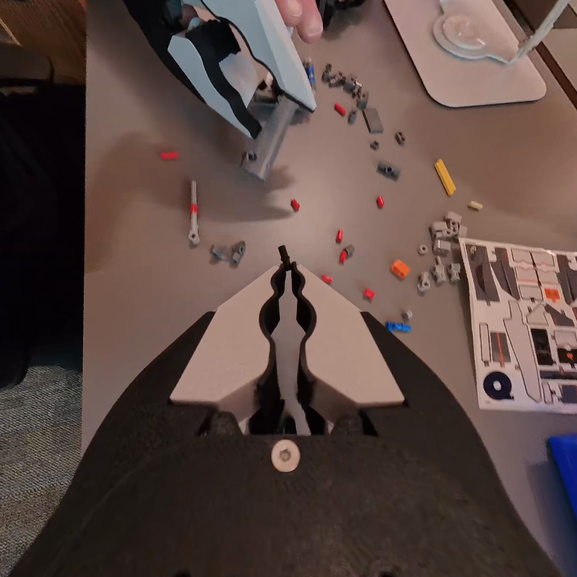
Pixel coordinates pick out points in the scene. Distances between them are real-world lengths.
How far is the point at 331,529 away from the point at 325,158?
28.3 centimetres

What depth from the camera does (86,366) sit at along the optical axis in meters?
0.183

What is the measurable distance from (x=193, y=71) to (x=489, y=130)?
1.081ft

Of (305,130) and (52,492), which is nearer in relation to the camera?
(305,130)

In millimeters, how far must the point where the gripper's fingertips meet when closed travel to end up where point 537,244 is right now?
275

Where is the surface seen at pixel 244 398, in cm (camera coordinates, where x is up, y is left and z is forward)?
(-3.0, 1.2, 6.7)

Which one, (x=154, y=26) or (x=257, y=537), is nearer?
(x=257, y=537)

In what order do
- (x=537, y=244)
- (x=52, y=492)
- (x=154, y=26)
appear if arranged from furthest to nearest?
(x=52, y=492)
(x=537, y=244)
(x=154, y=26)

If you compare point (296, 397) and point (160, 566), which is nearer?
point (160, 566)

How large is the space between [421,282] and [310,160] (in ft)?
0.541

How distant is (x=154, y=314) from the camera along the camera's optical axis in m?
0.198

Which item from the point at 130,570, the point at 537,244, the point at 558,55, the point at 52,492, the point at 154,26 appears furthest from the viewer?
the point at 52,492

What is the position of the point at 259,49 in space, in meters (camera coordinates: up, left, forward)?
(0.155, 0.019, 0.157)

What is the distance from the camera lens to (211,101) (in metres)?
0.201

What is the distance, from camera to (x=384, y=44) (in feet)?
1.039

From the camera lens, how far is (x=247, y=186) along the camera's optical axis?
240 millimetres

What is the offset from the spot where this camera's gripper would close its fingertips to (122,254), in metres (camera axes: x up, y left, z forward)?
(0.015, 0.144, 0.058)

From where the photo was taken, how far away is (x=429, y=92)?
294mm

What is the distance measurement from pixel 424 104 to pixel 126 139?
1.107 ft

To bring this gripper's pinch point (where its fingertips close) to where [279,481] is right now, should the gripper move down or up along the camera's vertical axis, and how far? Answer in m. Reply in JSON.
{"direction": "down", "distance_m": 0.051}

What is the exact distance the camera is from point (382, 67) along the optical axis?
30.4cm

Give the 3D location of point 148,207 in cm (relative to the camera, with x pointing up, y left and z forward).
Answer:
(7.5, 13.0, 22.4)

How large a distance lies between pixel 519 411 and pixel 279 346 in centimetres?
20.5

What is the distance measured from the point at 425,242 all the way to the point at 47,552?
0.280 meters

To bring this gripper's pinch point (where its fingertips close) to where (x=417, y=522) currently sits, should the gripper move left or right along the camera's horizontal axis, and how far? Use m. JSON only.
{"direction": "right", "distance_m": 0.021}

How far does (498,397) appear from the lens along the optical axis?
20.0cm

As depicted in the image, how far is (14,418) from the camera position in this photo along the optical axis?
802 millimetres
